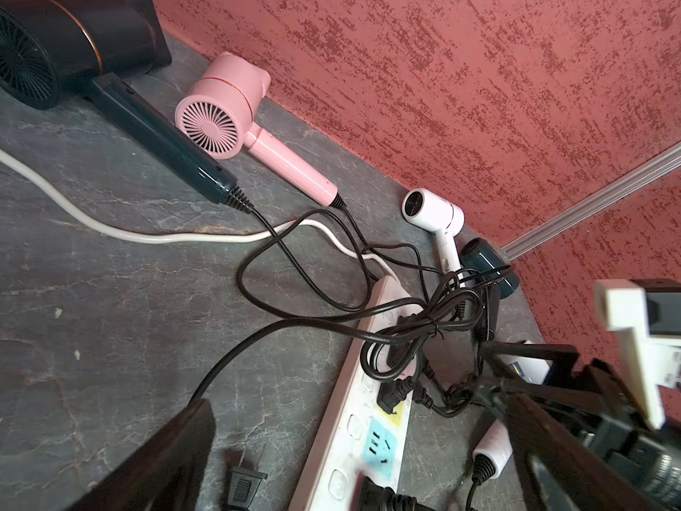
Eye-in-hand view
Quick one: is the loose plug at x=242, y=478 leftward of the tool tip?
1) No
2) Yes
2
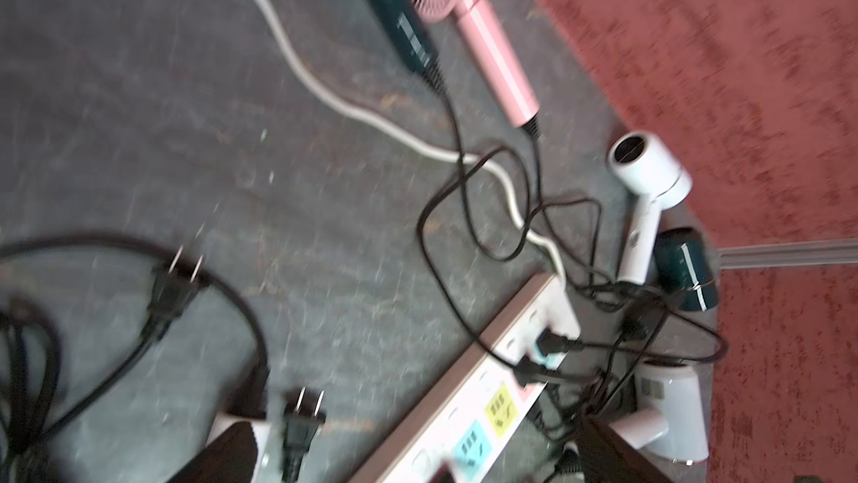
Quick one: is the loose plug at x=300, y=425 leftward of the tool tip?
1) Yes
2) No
1
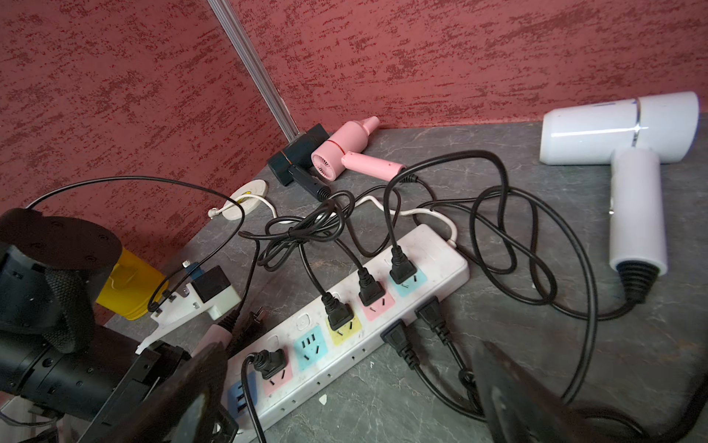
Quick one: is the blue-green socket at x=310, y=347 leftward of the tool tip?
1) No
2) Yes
2
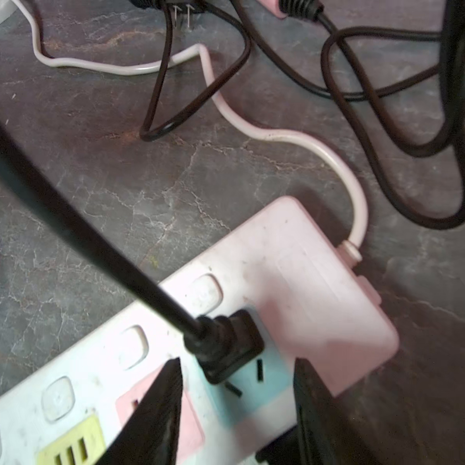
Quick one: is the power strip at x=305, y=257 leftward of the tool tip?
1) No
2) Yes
1
